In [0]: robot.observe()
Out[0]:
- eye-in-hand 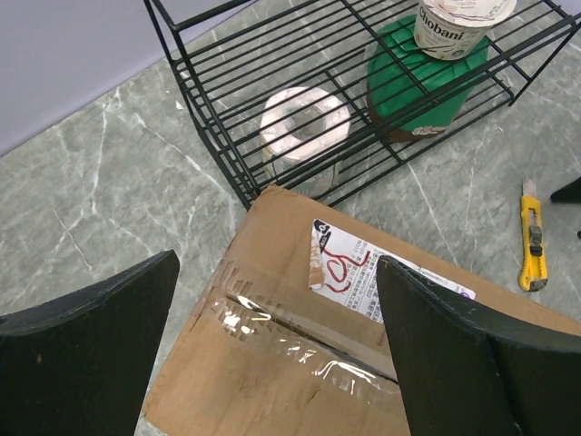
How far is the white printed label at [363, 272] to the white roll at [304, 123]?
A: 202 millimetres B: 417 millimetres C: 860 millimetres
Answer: A
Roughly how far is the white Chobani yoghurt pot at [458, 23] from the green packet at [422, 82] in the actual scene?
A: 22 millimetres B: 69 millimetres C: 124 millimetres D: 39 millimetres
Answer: B
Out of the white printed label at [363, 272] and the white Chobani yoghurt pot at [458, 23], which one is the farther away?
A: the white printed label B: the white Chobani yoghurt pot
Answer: B
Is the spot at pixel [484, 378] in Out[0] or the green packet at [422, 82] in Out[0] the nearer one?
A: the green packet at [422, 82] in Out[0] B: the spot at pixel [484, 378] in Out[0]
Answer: B
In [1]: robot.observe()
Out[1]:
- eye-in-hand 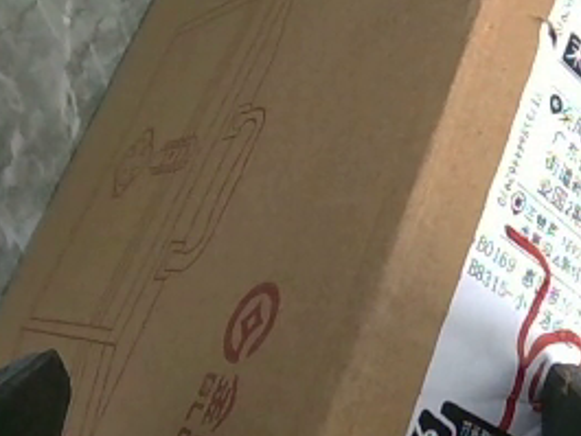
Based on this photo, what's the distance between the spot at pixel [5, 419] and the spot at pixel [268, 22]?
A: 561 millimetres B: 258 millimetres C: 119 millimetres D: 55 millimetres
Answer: C
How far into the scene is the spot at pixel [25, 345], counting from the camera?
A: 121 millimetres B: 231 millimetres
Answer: B
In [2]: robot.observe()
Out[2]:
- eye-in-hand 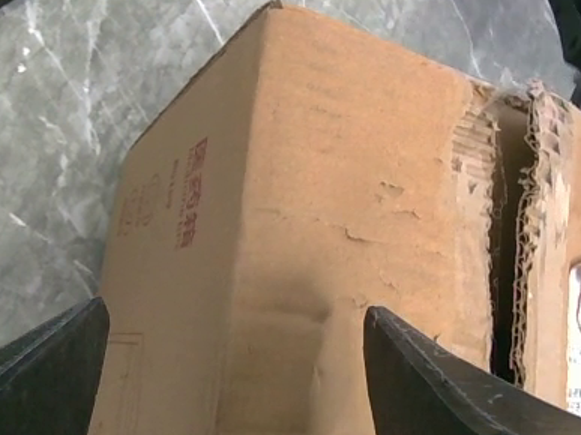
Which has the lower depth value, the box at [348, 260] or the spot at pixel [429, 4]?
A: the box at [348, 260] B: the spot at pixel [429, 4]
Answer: A
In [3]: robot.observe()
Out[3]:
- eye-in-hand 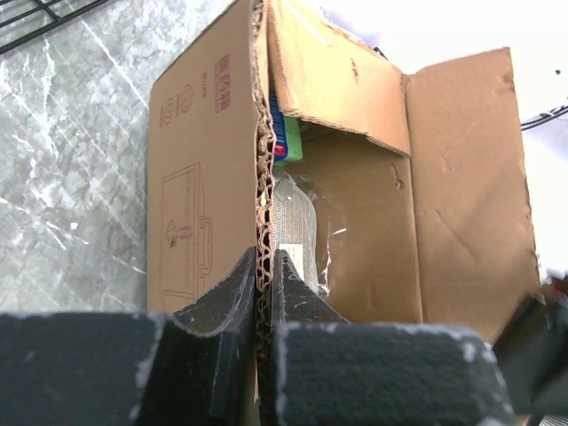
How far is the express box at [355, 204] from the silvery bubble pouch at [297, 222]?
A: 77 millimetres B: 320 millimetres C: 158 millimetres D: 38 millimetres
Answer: A
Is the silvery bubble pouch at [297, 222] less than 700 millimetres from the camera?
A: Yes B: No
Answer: A
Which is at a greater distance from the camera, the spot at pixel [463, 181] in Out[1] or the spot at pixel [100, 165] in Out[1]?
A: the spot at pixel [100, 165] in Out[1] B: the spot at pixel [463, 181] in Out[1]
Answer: A
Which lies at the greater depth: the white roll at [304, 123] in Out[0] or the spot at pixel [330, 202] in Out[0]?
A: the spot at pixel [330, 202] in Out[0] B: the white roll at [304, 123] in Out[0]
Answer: A
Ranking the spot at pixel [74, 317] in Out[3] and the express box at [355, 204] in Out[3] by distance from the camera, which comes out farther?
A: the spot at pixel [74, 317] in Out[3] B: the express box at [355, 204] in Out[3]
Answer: B
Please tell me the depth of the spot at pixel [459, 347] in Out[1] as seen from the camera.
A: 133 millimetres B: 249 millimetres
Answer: A
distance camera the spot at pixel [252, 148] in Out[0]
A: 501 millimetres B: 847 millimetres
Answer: A
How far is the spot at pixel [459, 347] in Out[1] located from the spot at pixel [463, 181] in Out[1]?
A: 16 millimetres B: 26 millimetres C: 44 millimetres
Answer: B
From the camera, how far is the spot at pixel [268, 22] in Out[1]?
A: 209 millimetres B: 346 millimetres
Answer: A
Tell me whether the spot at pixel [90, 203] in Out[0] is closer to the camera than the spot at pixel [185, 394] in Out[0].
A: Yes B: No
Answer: B
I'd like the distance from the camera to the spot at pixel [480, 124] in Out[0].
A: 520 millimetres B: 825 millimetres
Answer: A
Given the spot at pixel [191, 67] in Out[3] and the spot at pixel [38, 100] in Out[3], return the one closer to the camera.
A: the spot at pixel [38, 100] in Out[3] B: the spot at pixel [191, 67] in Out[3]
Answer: B
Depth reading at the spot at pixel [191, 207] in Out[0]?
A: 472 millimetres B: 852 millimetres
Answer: A
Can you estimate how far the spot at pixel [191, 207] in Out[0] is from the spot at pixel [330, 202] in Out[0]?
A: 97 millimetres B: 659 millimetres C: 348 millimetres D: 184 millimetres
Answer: D
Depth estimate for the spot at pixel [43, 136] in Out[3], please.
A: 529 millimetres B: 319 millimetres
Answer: B
